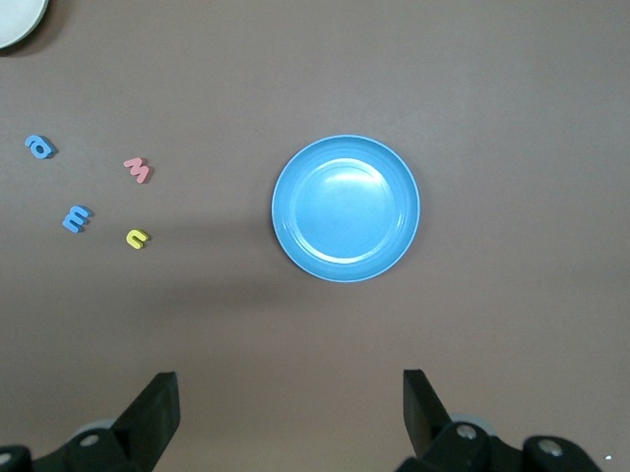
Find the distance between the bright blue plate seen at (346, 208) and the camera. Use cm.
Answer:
52.5 centimetres, roughly.
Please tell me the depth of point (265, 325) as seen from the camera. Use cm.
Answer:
Estimated at 55.6 centimetres.
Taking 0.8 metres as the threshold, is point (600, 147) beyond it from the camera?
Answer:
No.
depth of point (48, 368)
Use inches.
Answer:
The camera is 22.3 inches from point (48, 368).
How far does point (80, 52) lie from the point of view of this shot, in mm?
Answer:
Roughly 499 millimetres.
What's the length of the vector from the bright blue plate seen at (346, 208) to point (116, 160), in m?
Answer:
Around 0.323 metres.
